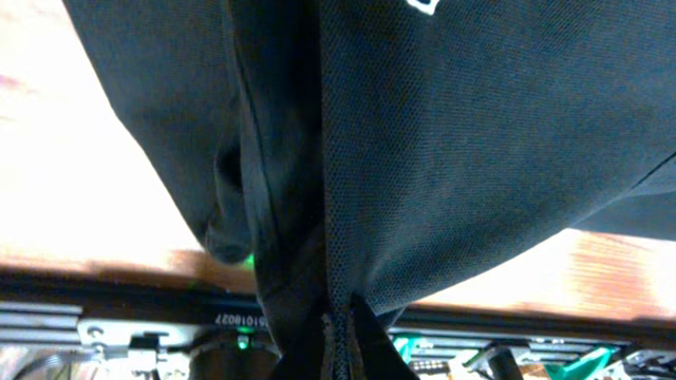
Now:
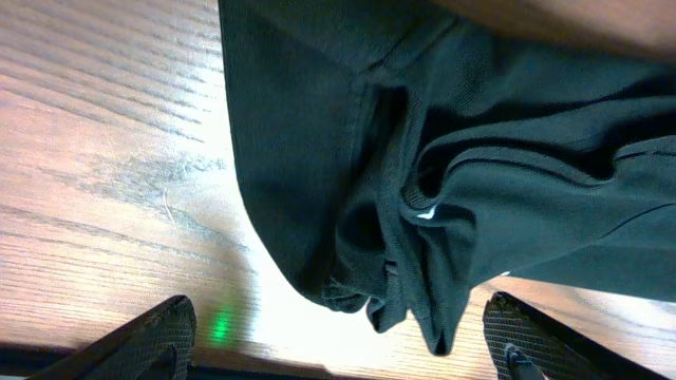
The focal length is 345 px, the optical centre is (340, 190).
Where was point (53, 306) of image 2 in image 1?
[61, 220]
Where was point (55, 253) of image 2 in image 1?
[61, 147]
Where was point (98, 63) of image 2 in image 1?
out of view
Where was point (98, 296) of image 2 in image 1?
[118, 207]
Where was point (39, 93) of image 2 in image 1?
out of view
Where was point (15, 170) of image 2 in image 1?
out of view
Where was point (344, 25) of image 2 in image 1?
out of view
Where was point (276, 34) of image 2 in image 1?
out of view
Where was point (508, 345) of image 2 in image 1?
on the gripper
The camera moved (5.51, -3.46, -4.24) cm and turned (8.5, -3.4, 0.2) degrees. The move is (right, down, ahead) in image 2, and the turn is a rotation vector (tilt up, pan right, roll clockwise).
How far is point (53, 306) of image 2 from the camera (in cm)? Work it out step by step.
Same point in image 1: (61, 220)
Lens distortion: small
Without the rotation = (61, 220) rotated by (-8.5, 3.4, -0.2) degrees = (87, 271)
Parallax in y = 271 − 306 = -35 px
Pixels from centre = 271 − 190 = 81 px
Depth = (focal length × move down − pixels from centre × move ahead) / parallax = (345 × (-3.46) − 81 × (-4.24)) / (-35) = (-1193.7 − (-343.44)) / (-35) = -850.26 / (-35) = 24.3 cm
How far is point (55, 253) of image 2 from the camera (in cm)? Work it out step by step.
Same point in image 1: (61, 147)
Lens distortion: small
Without the rotation = (61, 147) rotated by (-8.5, 3.4, -0.2) degrees = (95, 200)
Parallax in y = 200 − 253 = -53 px
Pixels from centre = 200 − 190 = 10 px
Depth = (focal length × move down − pixels from centre × move ahead) / parallax = (345 × (-3.46) − 10 × (-4.24)) / (-53) = (-1193.7 − (-42.4)) / (-53) = -1151.3 / (-53) = 21.7 cm
